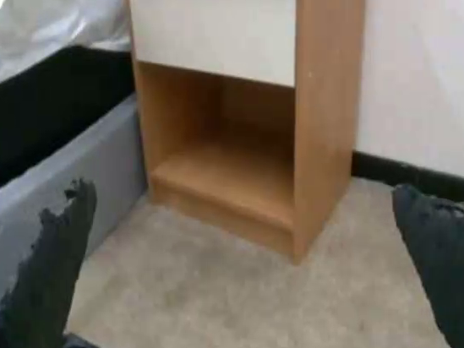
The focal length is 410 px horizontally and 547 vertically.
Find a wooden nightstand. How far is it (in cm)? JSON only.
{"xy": [248, 29], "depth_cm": 70.1}
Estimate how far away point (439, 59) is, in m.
0.84
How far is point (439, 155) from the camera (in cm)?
90.1
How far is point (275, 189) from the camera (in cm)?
88.8
